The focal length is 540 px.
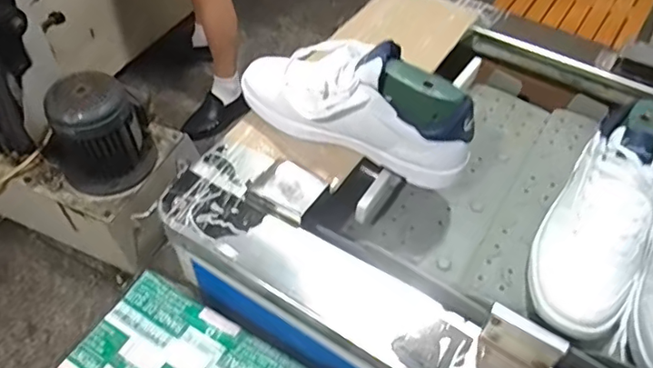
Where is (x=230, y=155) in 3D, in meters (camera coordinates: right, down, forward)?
(-0.115, -0.033, 0.640)

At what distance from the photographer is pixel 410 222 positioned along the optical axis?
0.667 meters

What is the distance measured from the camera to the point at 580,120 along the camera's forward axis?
0.768 meters

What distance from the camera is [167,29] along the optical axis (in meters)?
1.843

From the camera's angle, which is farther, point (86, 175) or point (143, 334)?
point (86, 175)

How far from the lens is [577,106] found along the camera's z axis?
0.777m

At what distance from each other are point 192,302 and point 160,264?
0.906 meters

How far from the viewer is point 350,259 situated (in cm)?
55.9

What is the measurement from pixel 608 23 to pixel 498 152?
528mm

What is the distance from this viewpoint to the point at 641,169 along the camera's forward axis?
1.794 ft

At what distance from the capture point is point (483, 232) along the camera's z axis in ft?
2.133

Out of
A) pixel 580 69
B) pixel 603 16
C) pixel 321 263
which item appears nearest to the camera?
pixel 321 263

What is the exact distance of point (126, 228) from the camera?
1.272 meters

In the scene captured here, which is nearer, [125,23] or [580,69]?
[580,69]

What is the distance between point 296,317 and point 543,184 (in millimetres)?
365

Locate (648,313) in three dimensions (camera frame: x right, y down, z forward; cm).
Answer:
(31.1, 12.5, 52.0)

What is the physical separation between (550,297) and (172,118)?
146.0cm

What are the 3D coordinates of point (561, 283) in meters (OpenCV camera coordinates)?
(0.247, 0.105, 0.565)

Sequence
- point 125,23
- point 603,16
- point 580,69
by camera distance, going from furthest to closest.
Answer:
point 125,23 → point 603,16 → point 580,69

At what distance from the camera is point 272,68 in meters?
0.643

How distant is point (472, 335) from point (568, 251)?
15.6 cm

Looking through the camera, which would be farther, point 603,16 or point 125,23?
point 125,23

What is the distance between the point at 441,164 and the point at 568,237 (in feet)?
0.507
